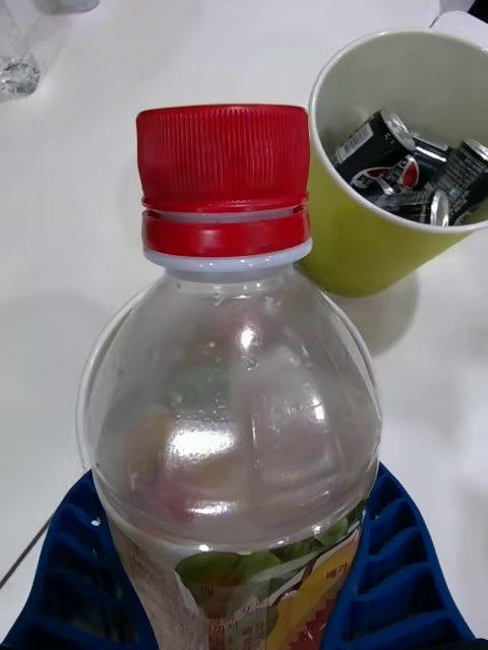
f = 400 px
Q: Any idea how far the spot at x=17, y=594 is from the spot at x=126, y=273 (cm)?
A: About 35.9 centimetres
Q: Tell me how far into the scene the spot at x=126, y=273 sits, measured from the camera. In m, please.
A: About 0.497 metres
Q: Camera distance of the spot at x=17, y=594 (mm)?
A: About 397 millimetres
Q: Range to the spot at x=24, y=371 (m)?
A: About 0.459 metres
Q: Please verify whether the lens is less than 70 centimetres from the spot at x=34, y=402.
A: Yep
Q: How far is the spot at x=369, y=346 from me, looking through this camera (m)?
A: About 0.520 metres
